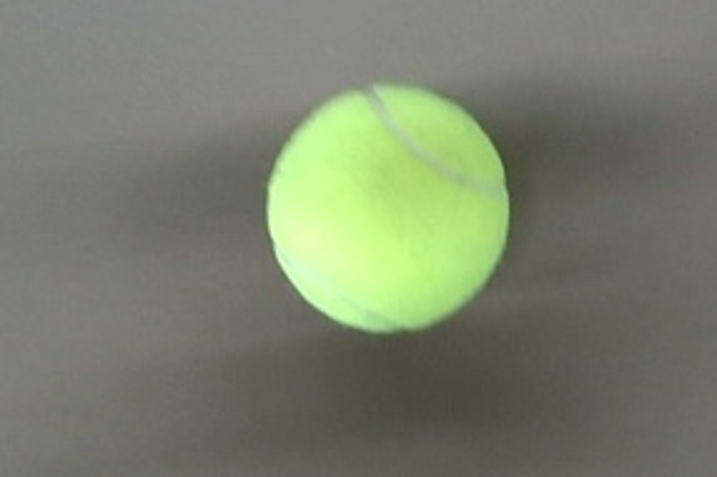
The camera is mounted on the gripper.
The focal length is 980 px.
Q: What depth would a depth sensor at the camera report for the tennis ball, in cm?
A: 24.9 centimeters
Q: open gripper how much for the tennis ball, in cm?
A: 6.4 centimeters
